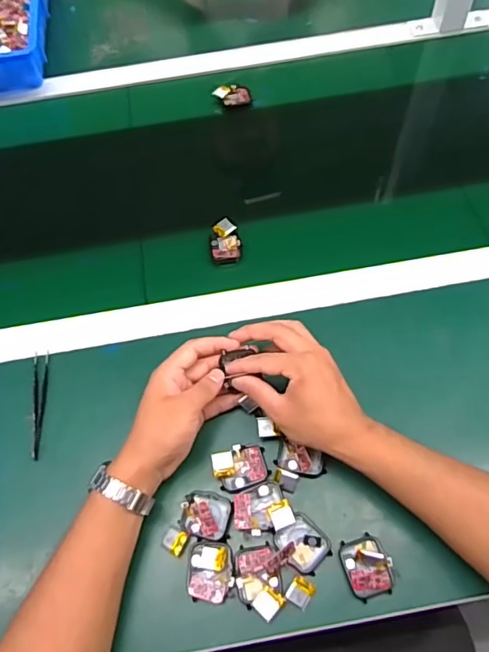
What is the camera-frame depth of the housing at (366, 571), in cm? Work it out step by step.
Edge pixels: (365, 532), (389, 593)
Real size across the view ~ 5.5 cm
Size in the image = sqrt((389 - 365)**2 + (593 - 532)**2) = 66 px
Focal length ~ 500 px
Depth = focal length * real size / size in the image = 500 * 5.5 / 66 = 41.7 cm
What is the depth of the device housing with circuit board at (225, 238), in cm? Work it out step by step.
Edge pixels: (225, 217), (225, 264)
Real size across the view ~ 5.6 cm
Size in the image = 264 - 217 = 47 px
Depth = focal length * real size / size in the image = 500 * 5.6 / 47 = 59.6 cm
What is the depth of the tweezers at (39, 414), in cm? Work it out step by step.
Edge pixels: (41, 356), (37, 460)
Real size across the view ~ 10.8 cm
Size in the image = sqrt((41 - 37)**2 + (460 - 356)**2) = 104 px
Depth = focal length * real size / size in the image = 500 * 10.8 / 104 = 51.9 cm
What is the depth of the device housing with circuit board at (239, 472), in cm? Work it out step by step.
Edge pixels: (213, 475), (264, 458)
Real size across the view ~ 5.1 cm
Size in the image = sqrt((264 - 213)**2 + (475 - 458)**2) = 54 px
Depth = focal length * real size / size in the image = 500 * 5.1 / 54 = 47.2 cm
